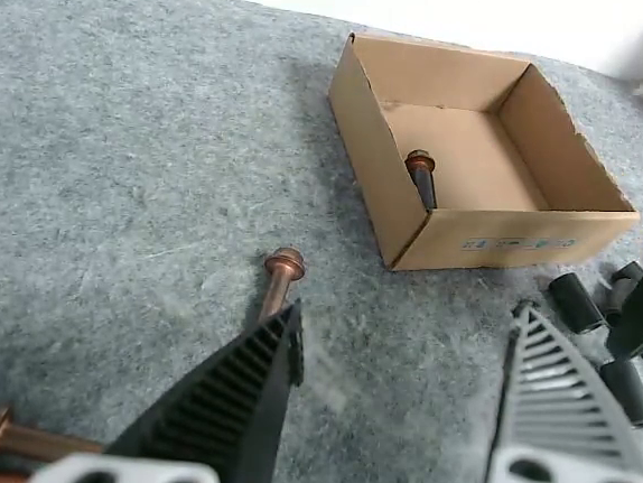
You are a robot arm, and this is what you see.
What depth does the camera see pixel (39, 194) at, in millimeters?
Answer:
248 mm.
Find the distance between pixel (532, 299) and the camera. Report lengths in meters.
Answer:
0.305 m.
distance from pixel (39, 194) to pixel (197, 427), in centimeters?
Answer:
20.3 cm.
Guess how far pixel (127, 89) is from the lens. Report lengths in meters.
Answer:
0.306 m.
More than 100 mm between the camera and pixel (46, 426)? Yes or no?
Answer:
Yes.
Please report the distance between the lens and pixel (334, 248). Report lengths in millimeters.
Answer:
282 mm.
